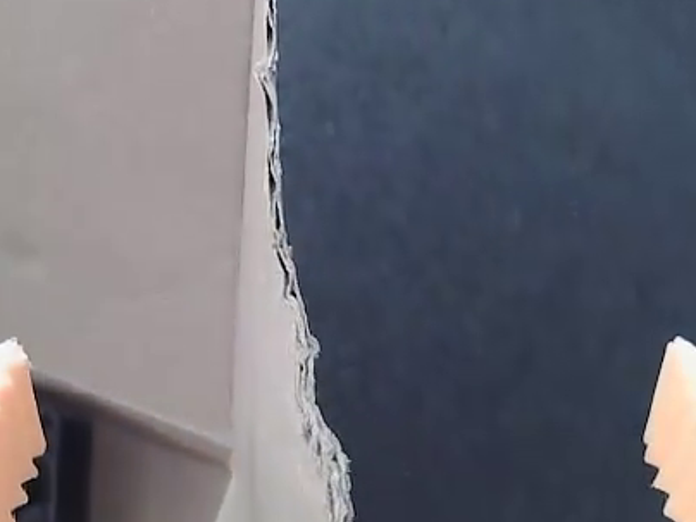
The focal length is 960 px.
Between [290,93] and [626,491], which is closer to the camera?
[626,491]

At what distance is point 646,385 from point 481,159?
0.307 ft

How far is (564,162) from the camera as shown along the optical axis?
1.026ft

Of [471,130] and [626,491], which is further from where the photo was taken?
[471,130]

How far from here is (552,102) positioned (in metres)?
0.320

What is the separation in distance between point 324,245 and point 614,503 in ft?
0.410

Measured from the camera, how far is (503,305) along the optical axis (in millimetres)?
298

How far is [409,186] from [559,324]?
0.219 feet

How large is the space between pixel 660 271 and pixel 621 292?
0.016 m

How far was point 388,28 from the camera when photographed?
0.331 meters

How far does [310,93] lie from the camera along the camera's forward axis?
323 mm

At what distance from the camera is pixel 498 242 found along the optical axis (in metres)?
0.304

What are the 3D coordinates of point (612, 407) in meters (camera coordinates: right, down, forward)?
(0.083, 0.047, 0.286)

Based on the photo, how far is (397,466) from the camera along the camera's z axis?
282 millimetres

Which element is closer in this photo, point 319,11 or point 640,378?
point 640,378

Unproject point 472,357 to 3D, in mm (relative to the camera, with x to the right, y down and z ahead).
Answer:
(39, 30, 292)

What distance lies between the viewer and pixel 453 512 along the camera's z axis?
27.7cm

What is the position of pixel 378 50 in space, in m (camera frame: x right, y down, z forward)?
(0.011, -0.074, 0.328)

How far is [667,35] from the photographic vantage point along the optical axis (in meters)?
0.328

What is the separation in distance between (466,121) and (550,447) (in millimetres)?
113

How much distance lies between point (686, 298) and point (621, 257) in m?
0.027
